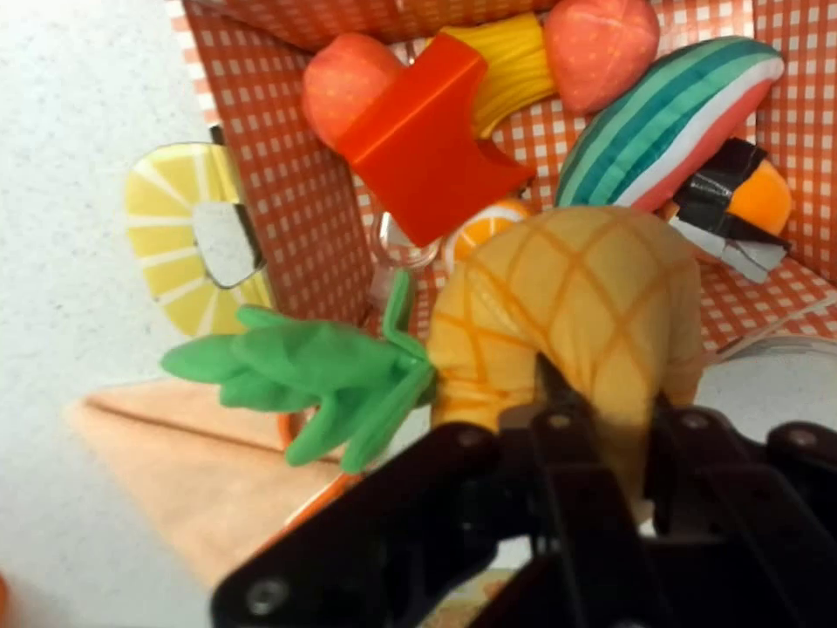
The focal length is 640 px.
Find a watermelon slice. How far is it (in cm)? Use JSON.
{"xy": [673, 123], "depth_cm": 24.7}
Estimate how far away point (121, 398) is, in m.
0.377
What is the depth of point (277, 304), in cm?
26.2
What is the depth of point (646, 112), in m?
0.253
